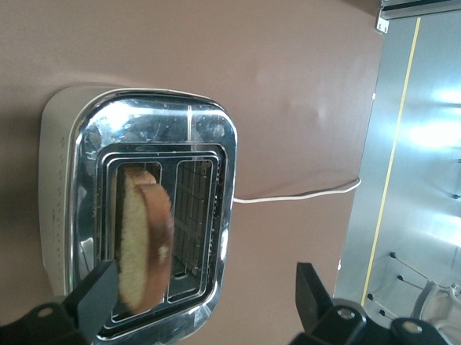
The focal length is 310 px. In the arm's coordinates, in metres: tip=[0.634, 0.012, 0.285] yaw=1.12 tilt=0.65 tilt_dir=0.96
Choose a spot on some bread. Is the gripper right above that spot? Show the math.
Bread: at (143, 246)
Going straight down, the gripper lands at: (156, 226)
Error right in the picture ≈ -0.008 m
Error up in the picture ≈ -0.015 m
Picture right, in the arm's axes = (cos(yaw), sin(yaw)) = (cos(1.12), sin(1.12)) = (0.436, 0.900)
Picture up, in the arm's axes = (-sin(yaw), cos(yaw)) = (-0.900, 0.436)
Move = error right * picture right + error up * picture up = -0.008 * (0.436, 0.900) + (-0.015) * (-0.900, 0.436) = (0.010, -0.014) m
New position = tip + move = (0.634, 0.012) + (0.010, -0.014) = (0.644, -0.002) m
Distance to move = sqrt(0.010^2 + (-0.014)^2) = 0.017 m
Lined up (within 0.02 m)? 0.017 < 0.02, so yes
